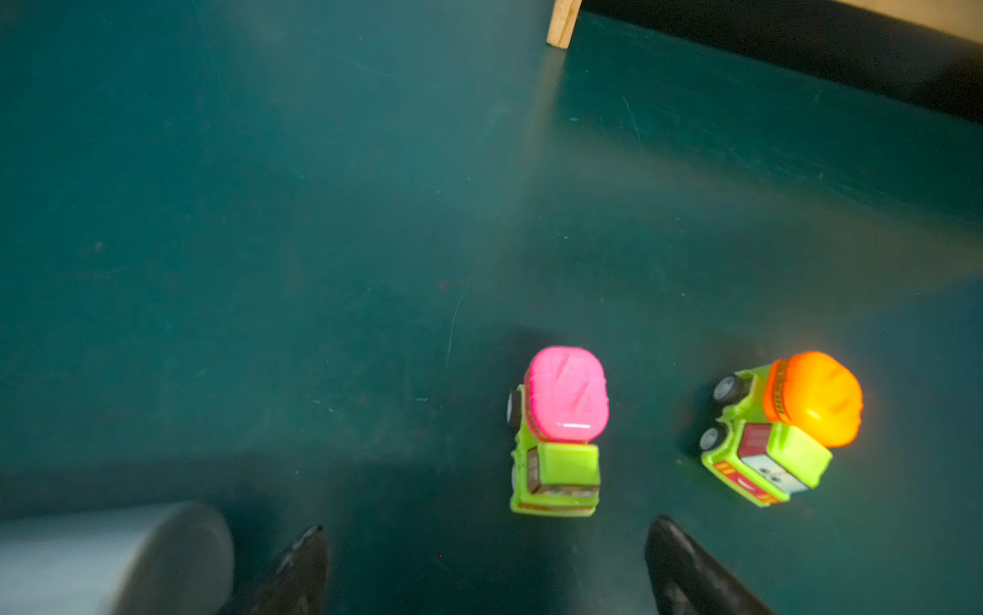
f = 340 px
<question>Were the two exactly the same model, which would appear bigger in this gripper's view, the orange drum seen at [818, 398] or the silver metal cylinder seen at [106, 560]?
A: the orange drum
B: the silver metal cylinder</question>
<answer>B</answer>
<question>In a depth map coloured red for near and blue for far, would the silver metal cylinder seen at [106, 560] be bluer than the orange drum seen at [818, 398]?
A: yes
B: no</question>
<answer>B</answer>
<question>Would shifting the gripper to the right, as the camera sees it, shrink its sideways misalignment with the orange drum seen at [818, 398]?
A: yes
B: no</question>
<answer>A</answer>
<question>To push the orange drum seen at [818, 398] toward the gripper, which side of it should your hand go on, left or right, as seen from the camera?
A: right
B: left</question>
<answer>A</answer>
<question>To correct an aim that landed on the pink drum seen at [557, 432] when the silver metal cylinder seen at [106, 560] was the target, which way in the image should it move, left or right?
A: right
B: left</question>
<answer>B</answer>
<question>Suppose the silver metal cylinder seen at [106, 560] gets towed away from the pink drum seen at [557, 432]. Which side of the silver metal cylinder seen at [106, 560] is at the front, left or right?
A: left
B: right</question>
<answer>A</answer>
